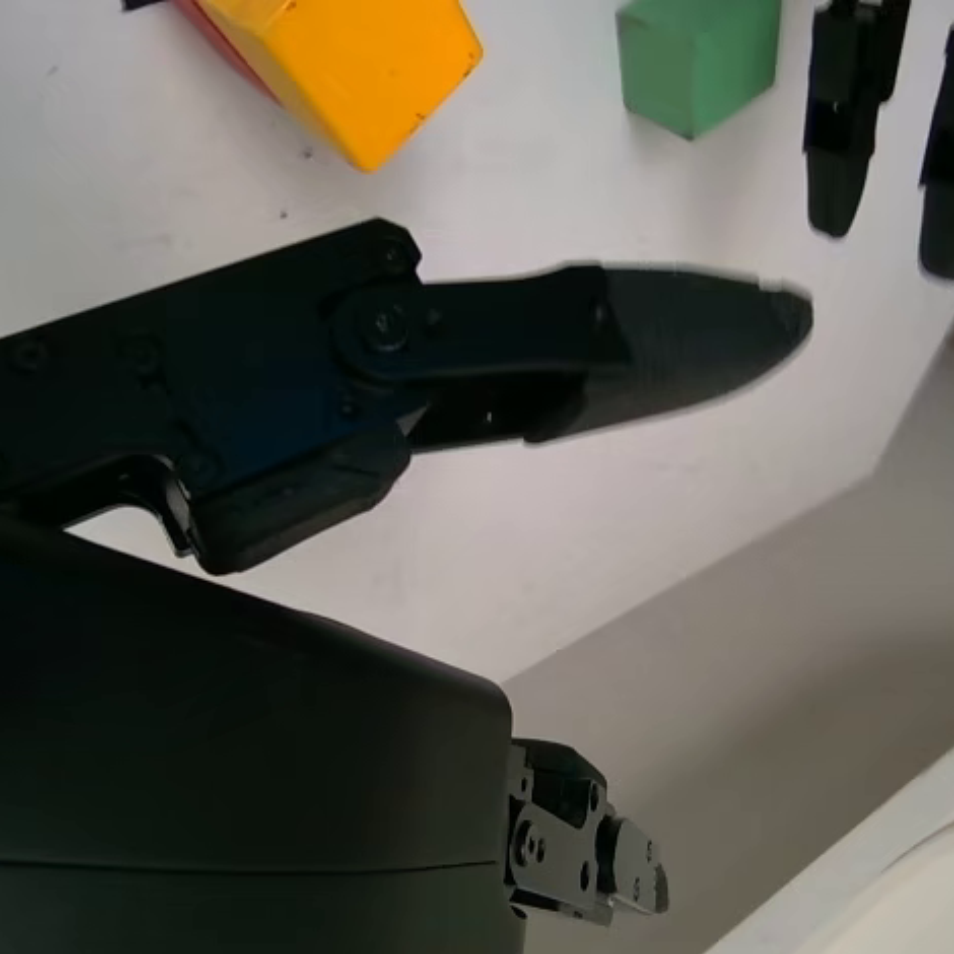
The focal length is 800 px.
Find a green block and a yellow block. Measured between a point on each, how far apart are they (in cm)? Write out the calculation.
Green block: pixel (701, 57), depth: about 31.8 cm
Yellow block: pixel (368, 70), depth: about 19.7 cm
Difference in the image plane: about 14.1 cm
Depth difference = 31.8 - 19.7 = 12.1 cm
Distance = sqrt(difference in the image plane^2 + depth difference^2) = sqrt(14.1^2 + 12.1^2) = 18.6 cm
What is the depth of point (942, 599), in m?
1.031
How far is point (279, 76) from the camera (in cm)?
20.0
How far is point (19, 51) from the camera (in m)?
0.239
